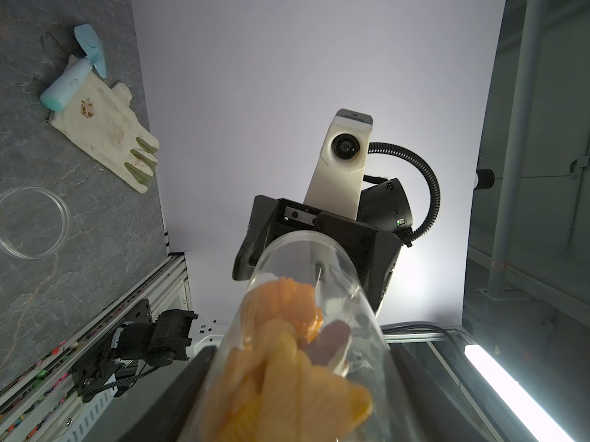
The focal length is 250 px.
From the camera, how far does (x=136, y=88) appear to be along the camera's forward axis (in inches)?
22.24

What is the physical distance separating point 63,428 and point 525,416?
0.879 meters

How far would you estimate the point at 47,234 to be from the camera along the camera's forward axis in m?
0.355

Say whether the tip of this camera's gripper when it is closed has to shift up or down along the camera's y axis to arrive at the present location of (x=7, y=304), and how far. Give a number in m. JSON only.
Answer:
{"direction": "down", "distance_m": 0.045}

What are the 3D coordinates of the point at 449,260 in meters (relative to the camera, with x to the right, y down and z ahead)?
(0.500, 0.118, 0.801)

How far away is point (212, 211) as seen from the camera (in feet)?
2.466

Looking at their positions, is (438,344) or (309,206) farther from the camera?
(438,344)

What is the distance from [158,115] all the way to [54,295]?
48.7 centimetres

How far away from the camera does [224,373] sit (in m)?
0.070

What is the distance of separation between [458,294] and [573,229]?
7.214 feet

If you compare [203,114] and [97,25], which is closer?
[97,25]

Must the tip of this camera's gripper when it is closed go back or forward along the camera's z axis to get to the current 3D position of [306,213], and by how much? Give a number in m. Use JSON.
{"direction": "forward", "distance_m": 0.093}

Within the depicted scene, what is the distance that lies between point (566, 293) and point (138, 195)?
8.724 ft

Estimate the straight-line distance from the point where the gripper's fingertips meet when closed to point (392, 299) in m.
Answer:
0.826

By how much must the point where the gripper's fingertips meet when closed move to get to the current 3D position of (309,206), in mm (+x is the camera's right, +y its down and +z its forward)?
(10, -60, 94)

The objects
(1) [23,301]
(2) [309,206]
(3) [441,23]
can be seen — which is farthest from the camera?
(3) [441,23]

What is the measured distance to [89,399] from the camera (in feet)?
1.346

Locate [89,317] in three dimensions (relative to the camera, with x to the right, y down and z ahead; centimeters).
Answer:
(-34.8, 15.4, 42.5)

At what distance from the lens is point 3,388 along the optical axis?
0.309m

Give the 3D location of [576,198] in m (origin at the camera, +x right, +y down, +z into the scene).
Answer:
(2.355, -0.178, 2.053)

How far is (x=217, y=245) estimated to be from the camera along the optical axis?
779mm

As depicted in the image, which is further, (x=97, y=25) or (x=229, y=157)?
(x=229, y=157)

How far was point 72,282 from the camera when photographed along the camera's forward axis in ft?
1.285

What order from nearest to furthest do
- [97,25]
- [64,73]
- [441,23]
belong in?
[64,73], [97,25], [441,23]

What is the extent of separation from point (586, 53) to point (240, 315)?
10.793 ft

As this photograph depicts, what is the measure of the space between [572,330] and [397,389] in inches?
124.00

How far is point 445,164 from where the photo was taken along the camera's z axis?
0.729m
